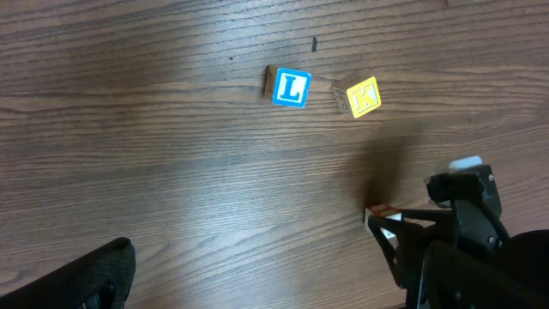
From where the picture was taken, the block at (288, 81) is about 0.232 m away.
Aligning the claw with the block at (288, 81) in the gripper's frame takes 0.011 m right and 0.025 m up.
